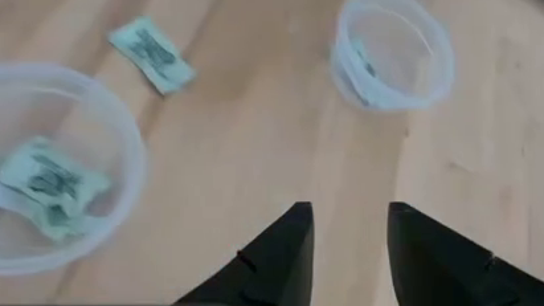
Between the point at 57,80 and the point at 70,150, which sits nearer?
the point at 57,80

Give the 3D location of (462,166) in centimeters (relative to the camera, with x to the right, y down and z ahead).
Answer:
(17.3, 1.2, 37.3)

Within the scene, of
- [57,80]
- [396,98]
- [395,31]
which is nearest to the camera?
[57,80]

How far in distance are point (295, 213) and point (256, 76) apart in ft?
0.826

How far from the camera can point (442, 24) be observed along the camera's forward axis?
439 mm

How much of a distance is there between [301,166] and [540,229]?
24.1 cm

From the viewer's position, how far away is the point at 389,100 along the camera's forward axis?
327mm

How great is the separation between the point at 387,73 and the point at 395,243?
30.9 cm

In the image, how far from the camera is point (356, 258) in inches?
12.07

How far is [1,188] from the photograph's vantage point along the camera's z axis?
0.250 m

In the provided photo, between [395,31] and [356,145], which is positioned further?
[395,31]

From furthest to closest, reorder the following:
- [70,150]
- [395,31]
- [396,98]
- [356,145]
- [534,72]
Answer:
1. [534,72]
2. [395,31]
3. [356,145]
4. [396,98]
5. [70,150]

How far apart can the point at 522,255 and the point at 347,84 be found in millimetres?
214

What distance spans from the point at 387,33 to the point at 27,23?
0.277 metres

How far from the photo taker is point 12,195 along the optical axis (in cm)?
25.1

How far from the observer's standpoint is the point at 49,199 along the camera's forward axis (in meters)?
0.248

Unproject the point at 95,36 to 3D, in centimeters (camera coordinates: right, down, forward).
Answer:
(-12.2, -8.1, 30.6)

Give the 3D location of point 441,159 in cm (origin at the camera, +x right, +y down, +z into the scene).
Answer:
(15.1, 0.6, 36.8)

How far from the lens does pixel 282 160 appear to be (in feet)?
1.038

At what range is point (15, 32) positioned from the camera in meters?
0.289

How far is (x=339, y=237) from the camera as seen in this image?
1.012 ft

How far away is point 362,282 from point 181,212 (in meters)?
0.135

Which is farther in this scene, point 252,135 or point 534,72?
point 534,72
